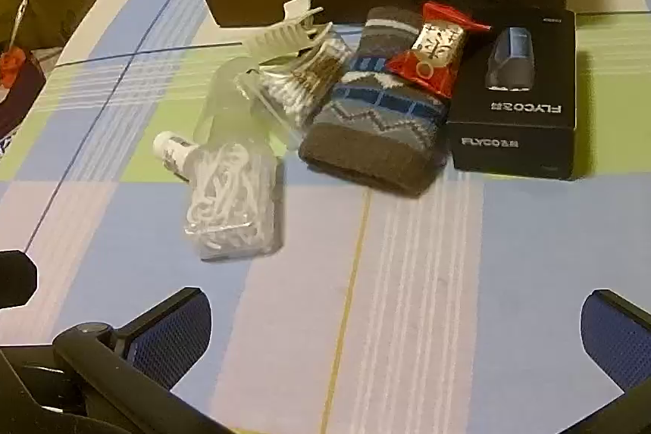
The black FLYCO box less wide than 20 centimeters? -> yes
